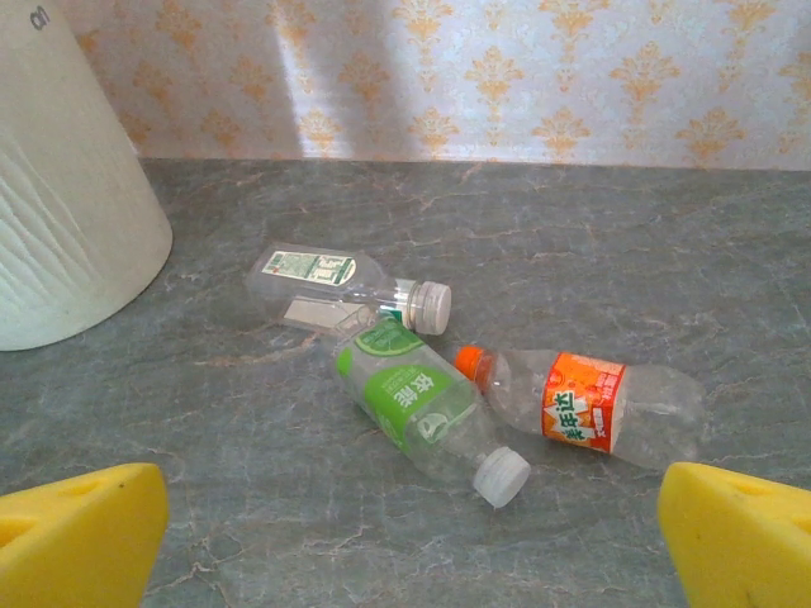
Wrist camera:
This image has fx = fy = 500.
[request] If a flashlight at the green label @ x=387, y=338 were aimed straight at the orange label @ x=581, y=389, which way across the photo would its beam point, left or right?
[reply] right
[request] If the green label @ x=387, y=338 drifted to the right in the image, would it gain clearance from the orange label @ x=581, y=389?
[reply] no
